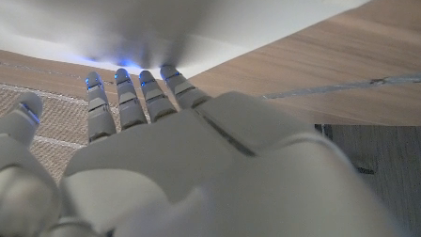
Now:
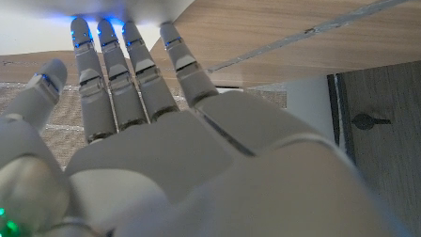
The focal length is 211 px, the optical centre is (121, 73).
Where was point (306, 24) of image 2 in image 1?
[379, 74]
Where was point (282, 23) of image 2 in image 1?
[351, 69]
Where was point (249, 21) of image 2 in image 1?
[314, 59]
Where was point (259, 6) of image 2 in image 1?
[346, 43]
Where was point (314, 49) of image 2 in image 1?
[358, 101]
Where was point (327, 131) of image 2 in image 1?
hidden
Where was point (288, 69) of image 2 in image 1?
[308, 114]
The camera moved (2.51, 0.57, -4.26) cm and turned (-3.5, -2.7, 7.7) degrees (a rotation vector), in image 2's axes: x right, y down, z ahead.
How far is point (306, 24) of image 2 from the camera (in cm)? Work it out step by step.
Match in image 1: (379, 74)
Lens distortion: small, but non-square pixels can throw off triangulation
Depth by eye ≈ 17.7 cm
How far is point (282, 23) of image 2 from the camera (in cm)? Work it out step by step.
Match in image 1: (351, 69)
Lens distortion: small, but non-square pixels can throw off triangulation
Depth by eye ≈ 17.7 cm
